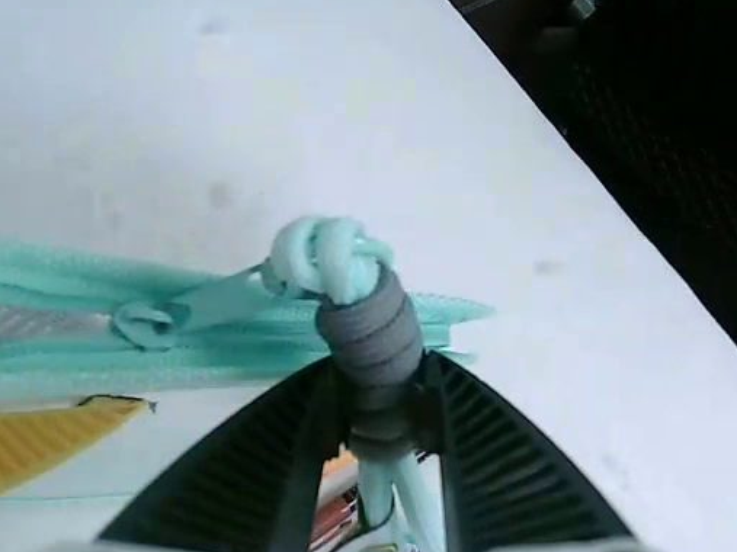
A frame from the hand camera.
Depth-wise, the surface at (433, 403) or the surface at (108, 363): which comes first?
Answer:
the surface at (433, 403)
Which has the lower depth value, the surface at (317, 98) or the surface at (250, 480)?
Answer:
the surface at (250, 480)
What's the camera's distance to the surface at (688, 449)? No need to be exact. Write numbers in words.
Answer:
four hundred thirty-eight millimetres
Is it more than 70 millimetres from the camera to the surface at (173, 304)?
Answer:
yes
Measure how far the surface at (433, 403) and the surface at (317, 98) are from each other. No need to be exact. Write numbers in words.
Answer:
three hundred fifty-two millimetres
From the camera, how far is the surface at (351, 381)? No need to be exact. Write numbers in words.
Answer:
one hundred thirty-one millimetres
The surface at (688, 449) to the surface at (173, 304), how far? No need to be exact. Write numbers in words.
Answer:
four hundred three millimetres
